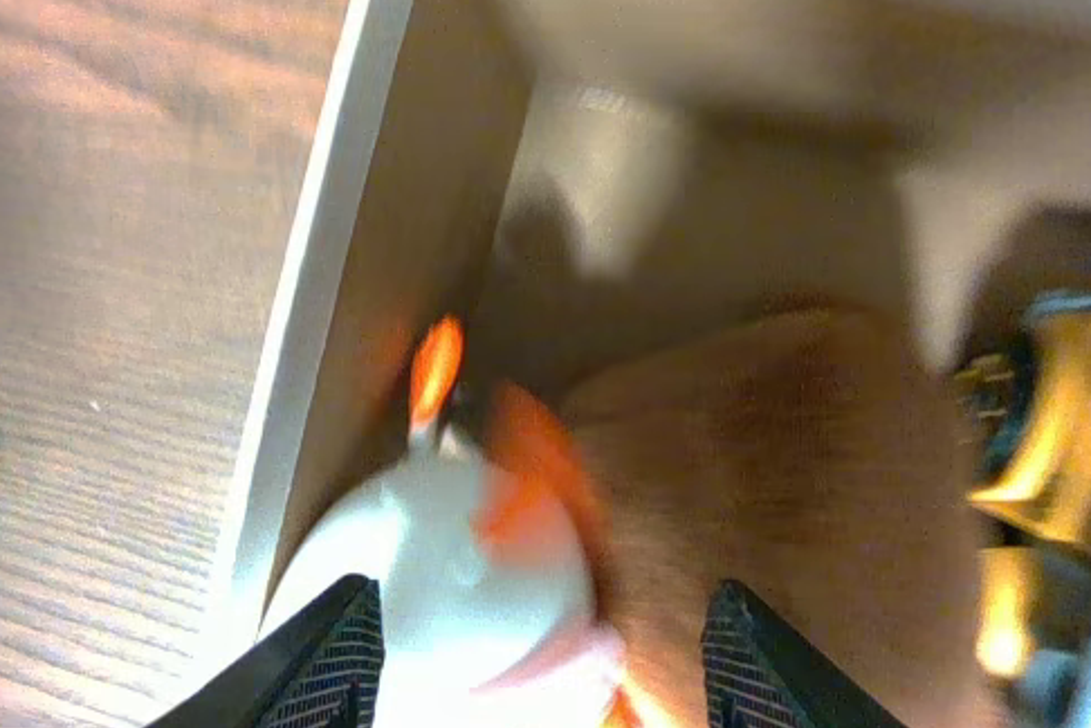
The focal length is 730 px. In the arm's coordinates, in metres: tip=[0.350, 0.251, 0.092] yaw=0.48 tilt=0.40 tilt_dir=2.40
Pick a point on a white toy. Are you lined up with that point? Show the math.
White toy: pixel (474, 576)
Going straight down, the gripper lands at: (547, 597)
Gap right in the picture ~ -0.011 m
Gap up in the picture ~ 0.003 m
Picture right, in the arm's axes = (cos(yaw), sin(yaw)) = (cos(0.48), sin(0.48)) = (0.887, 0.462)
Picture up, in the arm's axes = (-sin(yaw), cos(yaw)) = (-0.462, 0.887)
Move = gap right * picture right + gap up * picture up = -0.011 * (0.887, 0.462) + 0.003 * (-0.462, 0.887) = (-0.011, -0.002) m
Target = tip + move = (0.350, 0.251) + (-0.011, -0.002) = (0.339, 0.249) m
Length of the move = sqrt((-0.011)**2 + (-0.002)**2) = 0.011 m
Lined up (within 0.02 m)? 0.011 < 0.02, so yes
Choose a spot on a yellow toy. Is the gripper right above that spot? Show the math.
Yellow toy: pixel (1080, 455)
Going straight down, the gripper lands at: (547, 597)
Gap right in the picture ~ 0.092 m
Gap up in the picture ~ 0.019 m
Picture right, in the arm's axes = (cos(yaw), sin(yaw)) = (cos(0.48), sin(0.48)) = (0.887, 0.462)
Picture up, in the arm's axes = (-sin(yaw), cos(yaw)) = (-0.462, 0.887)
Move = gap right * picture right + gap up * picture up = 0.092 * (0.887, 0.462) + 0.019 * (-0.462, 0.887) = (0.073, 0.059) m
Target = tip + move = (0.350, 0.251) + (0.073, 0.059) = (0.423, 0.310) m
Length of the move = sqrt(0.073**2 + 0.059**2) = 0.094 m
Lined up (within 0.02 m)? 0.094 >= 0.02, so no
